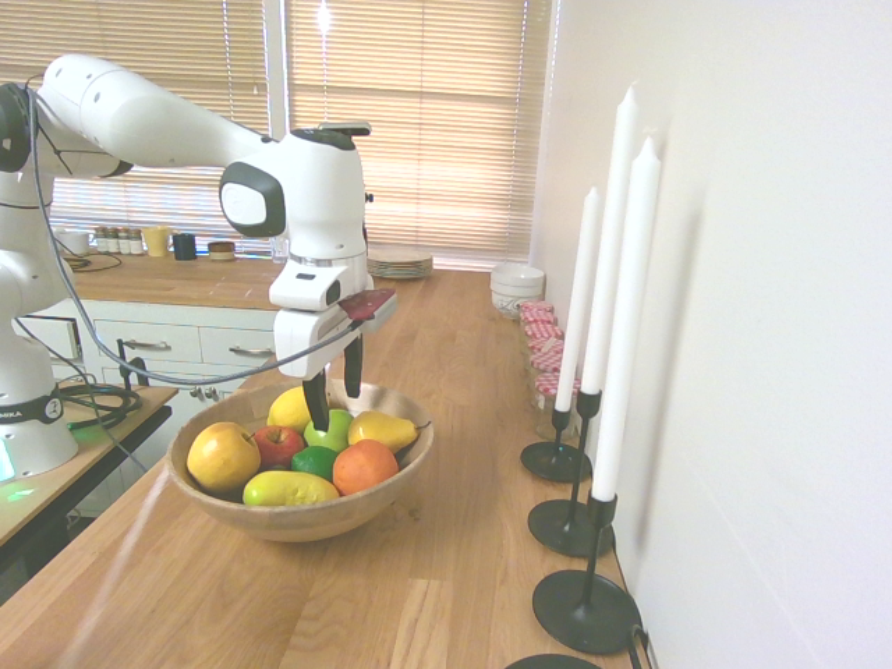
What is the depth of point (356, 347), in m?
0.728
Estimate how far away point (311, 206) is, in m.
0.577
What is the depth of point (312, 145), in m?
0.559
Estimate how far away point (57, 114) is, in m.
0.703
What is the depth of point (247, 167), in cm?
59.6
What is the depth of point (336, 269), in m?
0.603
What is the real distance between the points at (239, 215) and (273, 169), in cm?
6.8
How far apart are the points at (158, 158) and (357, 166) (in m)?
0.305
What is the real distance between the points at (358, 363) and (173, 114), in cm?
39.2
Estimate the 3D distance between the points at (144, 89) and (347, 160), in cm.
31.0
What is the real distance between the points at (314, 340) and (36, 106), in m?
0.502
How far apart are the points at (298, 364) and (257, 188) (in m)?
0.193
